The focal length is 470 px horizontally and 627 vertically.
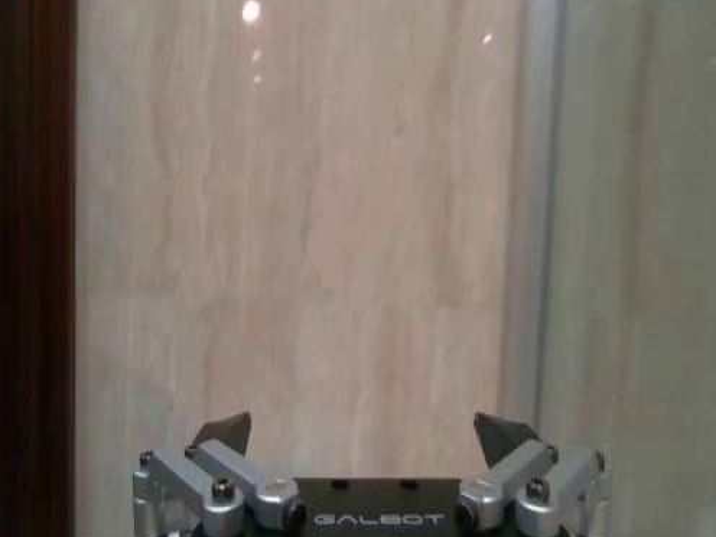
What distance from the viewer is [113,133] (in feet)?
1.685

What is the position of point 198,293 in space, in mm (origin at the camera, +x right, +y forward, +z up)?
(-188, 542, -22)

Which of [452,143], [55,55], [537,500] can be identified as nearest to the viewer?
[537,500]

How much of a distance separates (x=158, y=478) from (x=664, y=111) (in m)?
0.742

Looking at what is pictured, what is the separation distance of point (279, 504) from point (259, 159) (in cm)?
45.9

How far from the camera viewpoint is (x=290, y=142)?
0.556 m

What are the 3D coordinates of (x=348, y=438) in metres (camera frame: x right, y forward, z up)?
(-0.012, 0.590, -0.161)

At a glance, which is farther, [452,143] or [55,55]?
[452,143]

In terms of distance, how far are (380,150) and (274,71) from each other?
0.145 metres

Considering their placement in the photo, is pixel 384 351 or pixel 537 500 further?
pixel 384 351

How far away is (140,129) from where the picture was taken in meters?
0.520

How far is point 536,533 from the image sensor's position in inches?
4.92

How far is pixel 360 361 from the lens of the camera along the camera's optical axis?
0.588 m

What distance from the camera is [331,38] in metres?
0.558

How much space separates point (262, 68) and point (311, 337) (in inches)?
9.73

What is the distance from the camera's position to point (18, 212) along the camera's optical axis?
1.589ft

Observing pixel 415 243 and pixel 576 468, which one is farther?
pixel 415 243

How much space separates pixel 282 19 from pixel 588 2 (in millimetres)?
392

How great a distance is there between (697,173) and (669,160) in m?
0.053

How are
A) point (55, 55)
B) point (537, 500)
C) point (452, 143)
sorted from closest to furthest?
point (537, 500) → point (55, 55) → point (452, 143)

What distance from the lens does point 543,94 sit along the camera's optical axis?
586mm

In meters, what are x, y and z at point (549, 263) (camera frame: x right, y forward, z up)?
(0.246, 0.609, 0.005)

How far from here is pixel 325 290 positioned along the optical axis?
574mm
